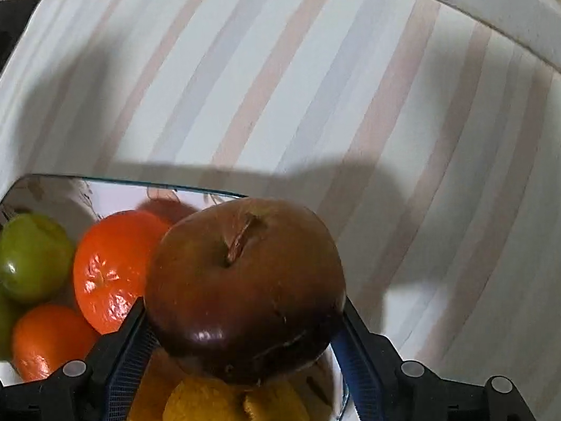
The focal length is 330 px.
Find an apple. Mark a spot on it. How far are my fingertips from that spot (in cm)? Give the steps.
Where the fingertips would meet: at (244, 310), depth ≈ 12.9 cm
Apple: at (245, 281), depth ≈ 8.1 cm
Ahead = object depth − fingertip depth = 8.1 − 12.9 = -4.8 cm
Right of the fingertips ≈ 0.0 cm
Down from the fingertips ≈ -2.1 cm
Straight-line distance = √(ahead² + right² + down²) = √((-4.8)² + 0.0² + (-2.1)²) = 5.2 cm
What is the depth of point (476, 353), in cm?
12.7
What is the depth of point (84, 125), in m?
0.213
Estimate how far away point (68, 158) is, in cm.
21.7
